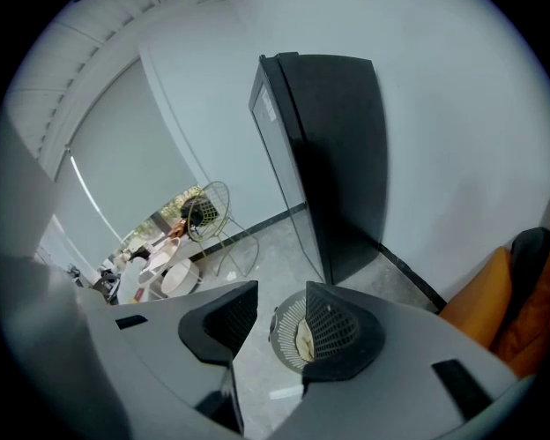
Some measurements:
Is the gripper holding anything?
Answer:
No, its jaws are open with nothing held between them.
What's the distance to the basket at <285, 327> from the camera position? Round it. Don't use digits.
Answer:
Forty-seven centimetres.
Is the camera closer to the point at <287, 206> than to the point at <302, 195>?
Answer:
Nope.
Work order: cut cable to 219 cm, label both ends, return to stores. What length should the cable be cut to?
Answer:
219 cm
Report the point-to-point distance between the point at <287, 206> and the basket at <285, 327>. Round it. Don't use digits.
Answer:
Sixty-two centimetres.
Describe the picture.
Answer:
A fisheye view past two open gripper jaws shows a room with pale walls, a tall black cabinet-like appliance, a wire chair, a basket on the floor and a window with a blind.
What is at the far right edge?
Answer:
It is something orange-brown and black with a smooth, leather-like look.
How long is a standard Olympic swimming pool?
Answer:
An Olympic swimming pool is 50 metres long.
